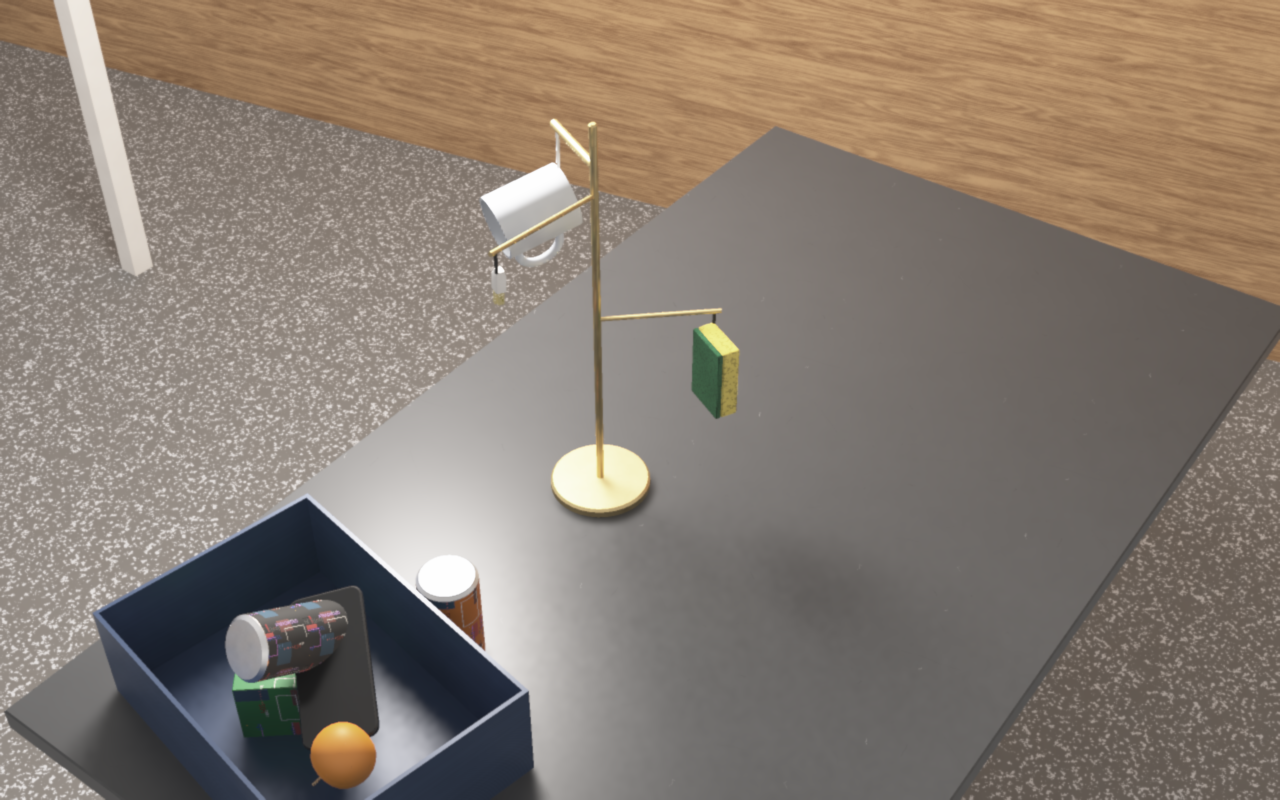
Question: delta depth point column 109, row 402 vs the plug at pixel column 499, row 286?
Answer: 1.8m farther.

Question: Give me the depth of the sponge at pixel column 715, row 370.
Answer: It's about 1.7m away.

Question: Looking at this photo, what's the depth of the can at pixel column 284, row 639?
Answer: Maybe 1.5m.

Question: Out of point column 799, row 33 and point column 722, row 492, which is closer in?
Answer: Point column 722, row 492, by the look of it.

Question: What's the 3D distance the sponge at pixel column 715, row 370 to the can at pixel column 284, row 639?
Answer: The distance is about 0.5m.

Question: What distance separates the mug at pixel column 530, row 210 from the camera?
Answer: 1.7m.

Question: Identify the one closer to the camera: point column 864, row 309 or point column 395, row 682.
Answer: That's point column 395, row 682.

